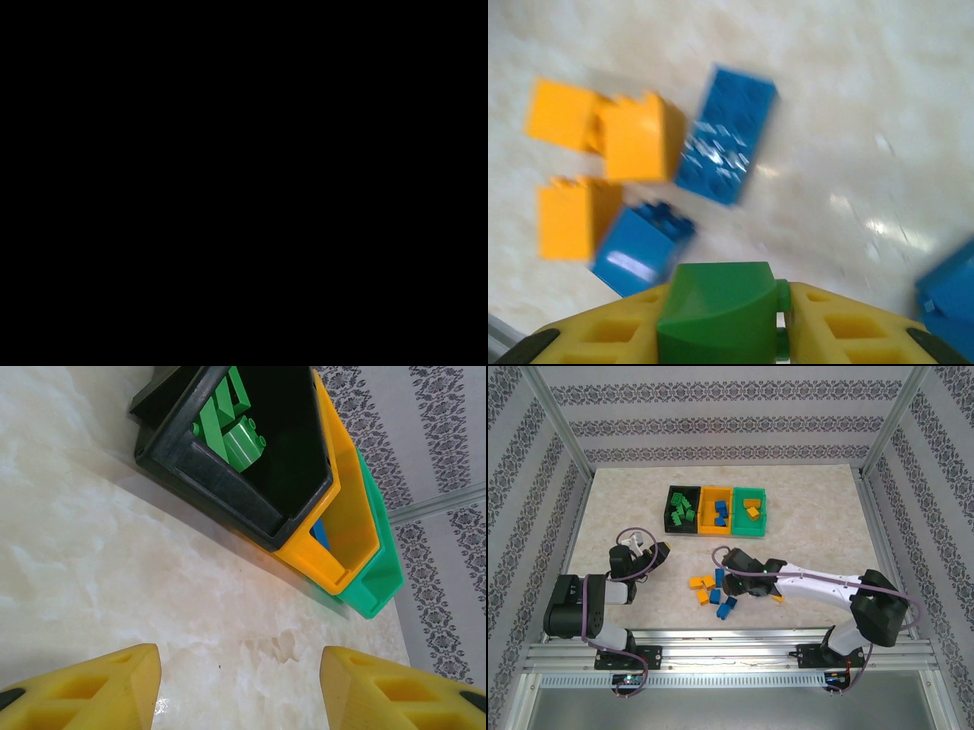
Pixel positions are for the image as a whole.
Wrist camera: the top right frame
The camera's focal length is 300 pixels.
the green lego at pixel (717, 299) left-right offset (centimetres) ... 0.4 left
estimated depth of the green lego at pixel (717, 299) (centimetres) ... 7.7
